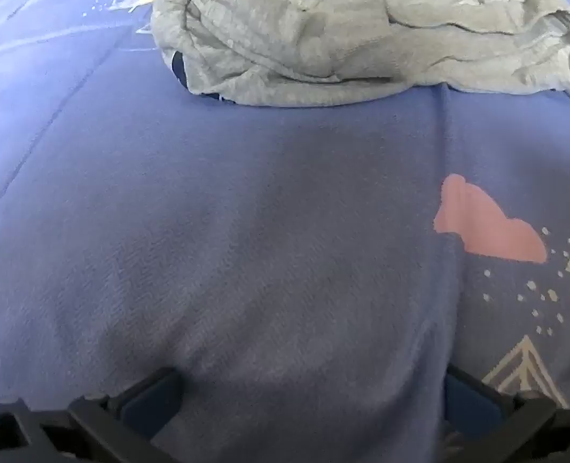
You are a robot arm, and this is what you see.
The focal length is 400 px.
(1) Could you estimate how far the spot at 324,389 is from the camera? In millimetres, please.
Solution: 128 mm
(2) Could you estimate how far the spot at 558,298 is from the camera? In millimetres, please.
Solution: 144 mm
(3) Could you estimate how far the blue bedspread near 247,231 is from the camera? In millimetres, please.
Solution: 167 mm
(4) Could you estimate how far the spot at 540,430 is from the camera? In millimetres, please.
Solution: 67 mm
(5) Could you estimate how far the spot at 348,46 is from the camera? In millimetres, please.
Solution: 213 mm
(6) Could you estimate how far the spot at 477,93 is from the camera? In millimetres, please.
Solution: 234 mm
